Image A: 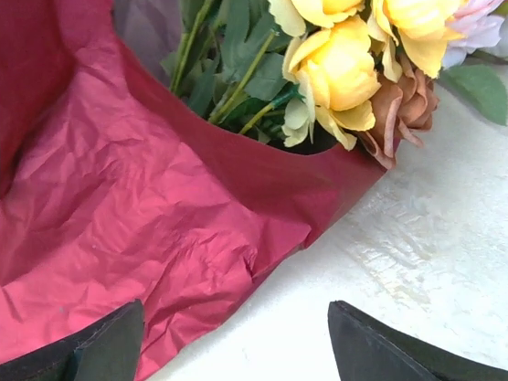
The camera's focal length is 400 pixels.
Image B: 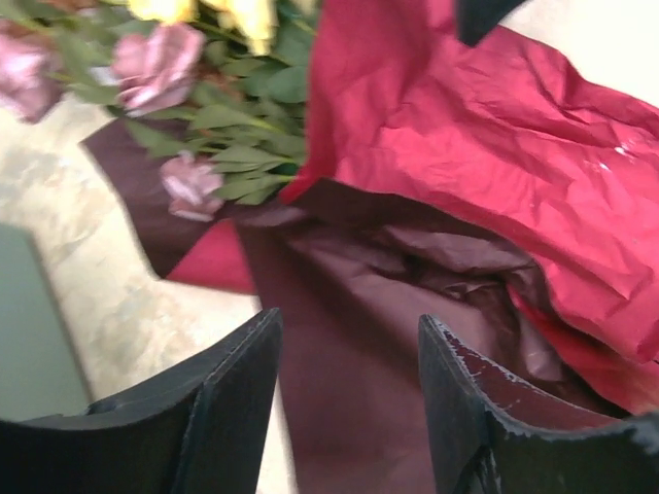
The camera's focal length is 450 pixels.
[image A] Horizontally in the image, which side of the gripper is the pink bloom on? Right
